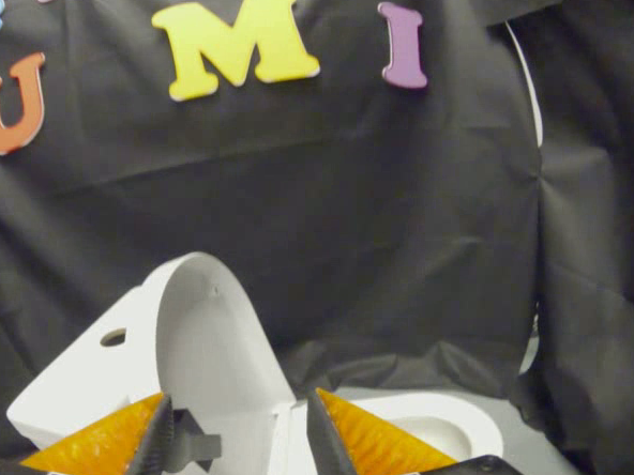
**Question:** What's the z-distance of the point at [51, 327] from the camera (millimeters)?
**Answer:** 890 millimeters

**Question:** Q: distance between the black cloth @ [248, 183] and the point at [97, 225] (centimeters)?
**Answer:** 46.9 centimeters

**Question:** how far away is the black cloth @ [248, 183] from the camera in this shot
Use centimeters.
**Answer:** 92.4 centimeters

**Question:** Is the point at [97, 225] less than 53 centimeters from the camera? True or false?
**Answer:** false

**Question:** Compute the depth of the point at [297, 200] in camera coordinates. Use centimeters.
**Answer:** 97.0 centimeters

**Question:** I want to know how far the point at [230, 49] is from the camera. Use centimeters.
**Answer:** 75.5 centimeters

